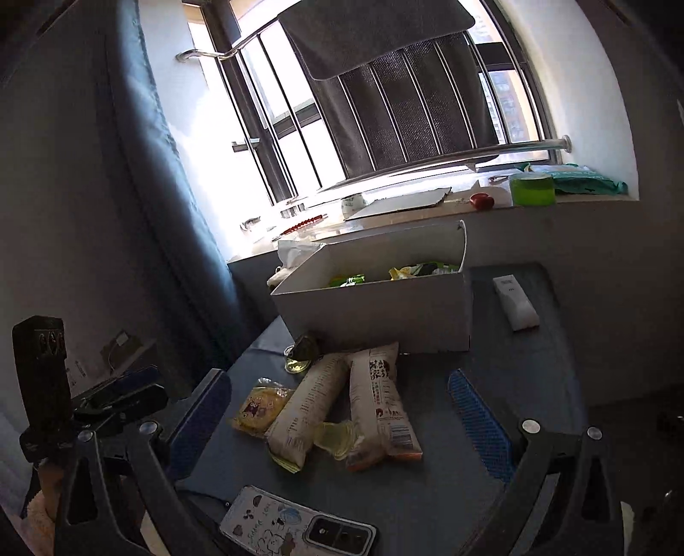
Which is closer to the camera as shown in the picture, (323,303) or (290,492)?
(290,492)

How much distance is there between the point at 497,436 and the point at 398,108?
96.3 centimetres

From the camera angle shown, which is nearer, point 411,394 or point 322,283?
point 411,394

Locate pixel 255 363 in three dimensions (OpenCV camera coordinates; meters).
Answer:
(-0.152, 0.126, 0.463)

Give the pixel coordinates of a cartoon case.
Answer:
(295,530)

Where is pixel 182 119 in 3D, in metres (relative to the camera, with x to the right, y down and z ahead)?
(-0.547, -0.622, 0.656)

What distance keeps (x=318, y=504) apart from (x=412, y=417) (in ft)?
0.452

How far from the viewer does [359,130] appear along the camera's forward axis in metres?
0.823

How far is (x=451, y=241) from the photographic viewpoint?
0.429 m

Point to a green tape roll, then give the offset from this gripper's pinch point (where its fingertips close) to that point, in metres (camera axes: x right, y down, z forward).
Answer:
[532, 188], offset (0.353, -0.230, 0.221)

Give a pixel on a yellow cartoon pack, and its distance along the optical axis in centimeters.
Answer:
(261,404), 33.1 centimeters

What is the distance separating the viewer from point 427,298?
293mm

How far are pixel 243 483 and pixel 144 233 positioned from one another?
2.457 feet

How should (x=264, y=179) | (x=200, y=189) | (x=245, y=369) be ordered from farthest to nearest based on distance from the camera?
(x=264, y=179) → (x=200, y=189) → (x=245, y=369)

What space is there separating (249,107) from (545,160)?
50.31 inches

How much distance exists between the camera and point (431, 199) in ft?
1.987

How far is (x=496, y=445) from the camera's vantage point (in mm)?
62

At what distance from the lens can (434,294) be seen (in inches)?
11.30

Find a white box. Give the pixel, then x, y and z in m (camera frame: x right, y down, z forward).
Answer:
[376, 312], at (0.050, 0.022, 0.333)

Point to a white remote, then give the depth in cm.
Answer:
(515, 302), 31.4 cm

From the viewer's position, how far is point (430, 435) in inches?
9.14

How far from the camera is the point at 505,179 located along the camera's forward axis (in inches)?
23.76
